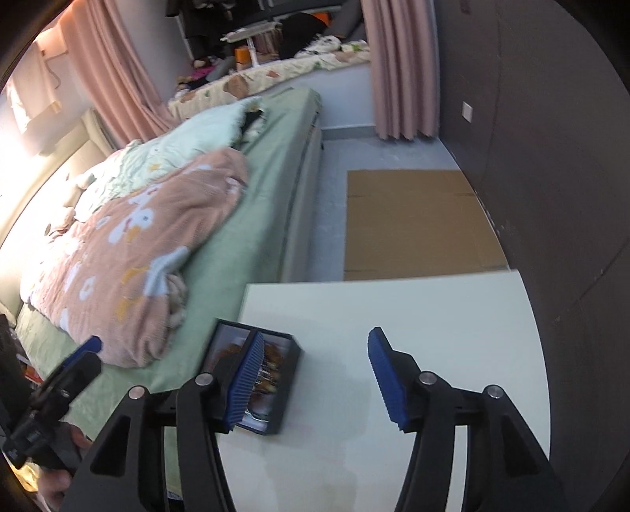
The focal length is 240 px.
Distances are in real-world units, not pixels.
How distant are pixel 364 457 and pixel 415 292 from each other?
233 mm

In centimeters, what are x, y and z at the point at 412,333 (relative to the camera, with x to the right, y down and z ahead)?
(12.8, 8.4, 29.1)

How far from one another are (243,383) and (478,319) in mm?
321

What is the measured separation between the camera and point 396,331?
0.979 feet

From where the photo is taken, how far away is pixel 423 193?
1096 mm

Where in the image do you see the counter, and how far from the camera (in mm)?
[433,323], 292 mm

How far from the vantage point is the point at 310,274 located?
0.95 m

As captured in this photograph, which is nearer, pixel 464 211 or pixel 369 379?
pixel 369 379

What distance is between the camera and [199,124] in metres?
0.74

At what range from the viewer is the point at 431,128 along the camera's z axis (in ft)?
4.22

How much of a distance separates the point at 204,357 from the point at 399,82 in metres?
1.61

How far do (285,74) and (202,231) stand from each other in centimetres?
139.8

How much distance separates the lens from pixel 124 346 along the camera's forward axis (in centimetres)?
30.4

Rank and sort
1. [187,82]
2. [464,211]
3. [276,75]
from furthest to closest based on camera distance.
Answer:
[187,82], [276,75], [464,211]

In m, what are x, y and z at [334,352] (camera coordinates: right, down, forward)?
(0.025, 0.107, 0.300)

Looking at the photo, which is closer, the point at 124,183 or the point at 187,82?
the point at 124,183

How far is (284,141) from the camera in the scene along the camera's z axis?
723 mm

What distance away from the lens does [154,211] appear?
45.1 centimetres
